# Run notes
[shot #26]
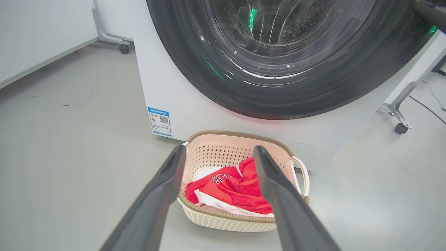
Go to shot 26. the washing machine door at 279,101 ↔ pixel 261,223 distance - 22 centimetres.
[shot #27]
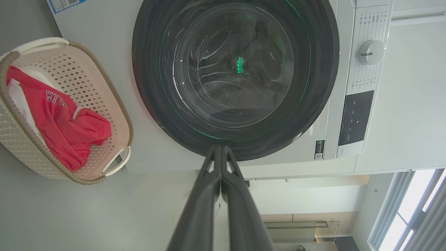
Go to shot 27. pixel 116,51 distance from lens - 37 centimetres.
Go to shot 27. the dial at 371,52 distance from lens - 34 centimetres.
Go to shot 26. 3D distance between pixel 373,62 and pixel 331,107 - 9 centimetres.
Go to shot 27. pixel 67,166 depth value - 29 centimetres.
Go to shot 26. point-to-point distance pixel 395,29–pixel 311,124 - 21 centimetres.
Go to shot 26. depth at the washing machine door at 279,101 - 33 centimetres.
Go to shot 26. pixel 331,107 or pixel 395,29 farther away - Pixel 331,107.
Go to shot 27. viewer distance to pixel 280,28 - 35 centimetres.
